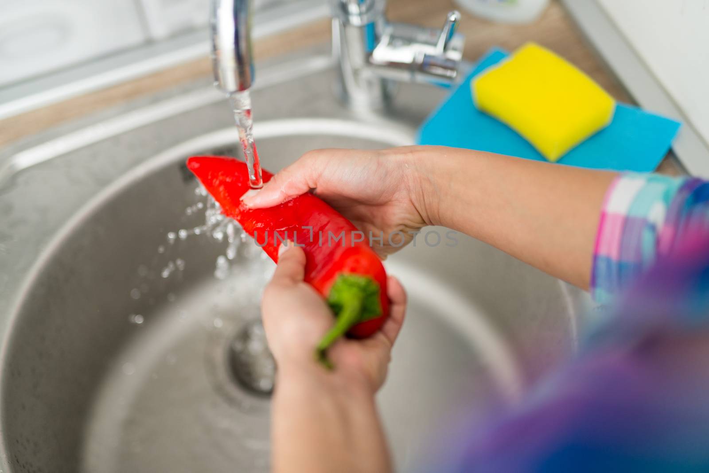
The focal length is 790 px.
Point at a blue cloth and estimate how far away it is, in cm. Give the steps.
Pixel: (596, 152)
Edges: (428, 118), (668, 148)
Size in the image = √((668 - 428)² + (148 - 118)²) = 242 px
Physical size ≈ 20.7 cm
Distance = focal length · physical size / size in the image = 790 · 20.7 / 242 = 67.6 cm
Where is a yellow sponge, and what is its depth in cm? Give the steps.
Pixel: (544, 99)
Edges: (478, 75), (606, 125)
Size in the image = √((606 - 478)² + (125 - 75)²) = 137 px
Physical size ≈ 11.4 cm
Distance = focal length · physical size / size in the image = 790 · 11.4 / 137 = 65.7 cm
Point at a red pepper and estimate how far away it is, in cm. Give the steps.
Pixel: (317, 241)
Edges: (204, 156), (386, 317)
Size in the image = √((386 - 204)² + (317 - 156)²) = 243 px
Physical size ≈ 17.4 cm
Distance = focal length · physical size / size in the image = 790 · 17.4 / 243 = 56.6 cm
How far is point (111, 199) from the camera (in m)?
0.691
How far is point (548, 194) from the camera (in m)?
0.533
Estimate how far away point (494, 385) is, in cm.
70.9
